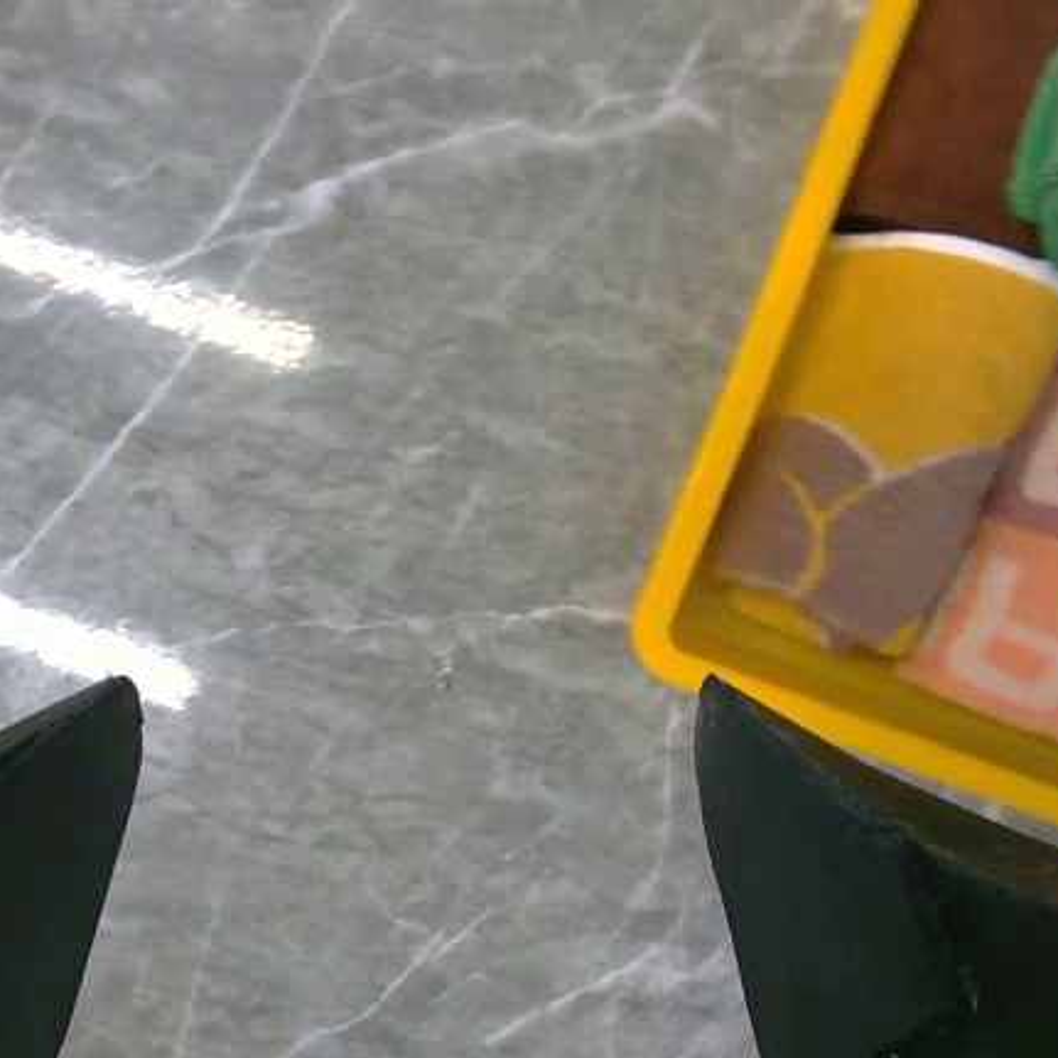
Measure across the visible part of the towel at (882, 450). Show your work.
Physical span ≈ 13.1 cm
Edge pixels: (807, 639), (967, 240)
Span in the image = √((967 - 807)² + (639 - 240)²) = 430 px
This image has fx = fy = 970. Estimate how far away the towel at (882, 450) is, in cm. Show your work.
Distance = focal length × physical span / span in the image = 970 × 13.1 / 430 = 29.6 cm
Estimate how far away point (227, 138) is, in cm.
36.4
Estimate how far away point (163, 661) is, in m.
0.385
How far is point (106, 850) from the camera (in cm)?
13.7
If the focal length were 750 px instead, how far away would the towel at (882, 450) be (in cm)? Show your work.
Distance = focal length × physical span / span in the image = 750 × 13.1 / 430 = 22.8 cm
